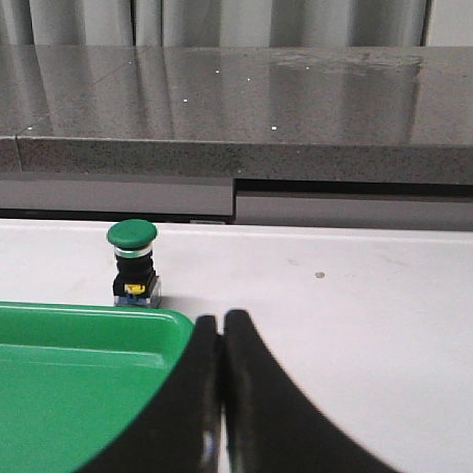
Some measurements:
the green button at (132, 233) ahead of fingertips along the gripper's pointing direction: 25.8 centimeters
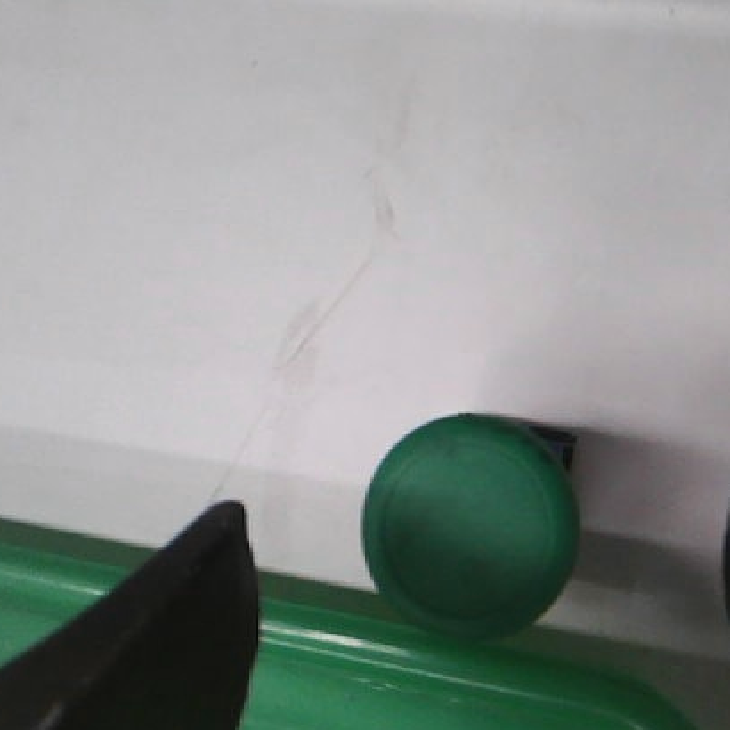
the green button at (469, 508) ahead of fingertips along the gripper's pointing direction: 3.6 centimeters
